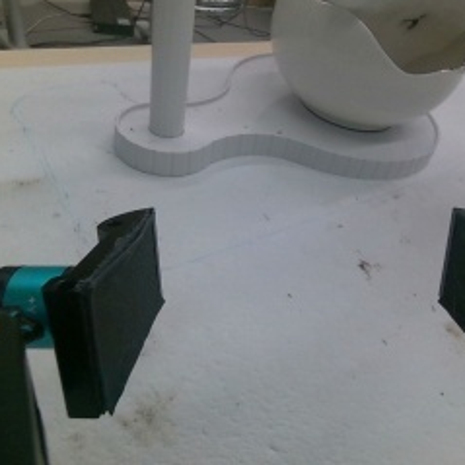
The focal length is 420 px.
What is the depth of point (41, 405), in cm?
12.5
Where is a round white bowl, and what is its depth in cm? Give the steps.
Position in the image: (349, 80)
Opposite edges: (274, 51), (453, 87)
Size in the image = sqrt((453 - 274)^2 + (87 - 51)^2) = 183 px
Physical size: about 11.6 cm
Depth = focal length * physical size / size in the image = 420 * 11.6 / 183 = 26.6 cm
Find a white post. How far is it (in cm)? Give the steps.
Position in the image: (172, 88)
Opposite edges: (153, 67), (188, 68)
Size in the image = sqrt((188 - 153)^2 + (68 - 67)^2) = 35 px
Physical size: about 1.8 cm
Depth = focal length * physical size / size in the image = 420 * 1.8 / 35 = 21.6 cm
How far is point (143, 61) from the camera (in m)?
0.337
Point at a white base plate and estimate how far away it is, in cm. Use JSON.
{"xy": [251, 119], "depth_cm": 27.5}
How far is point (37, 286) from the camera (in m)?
0.076
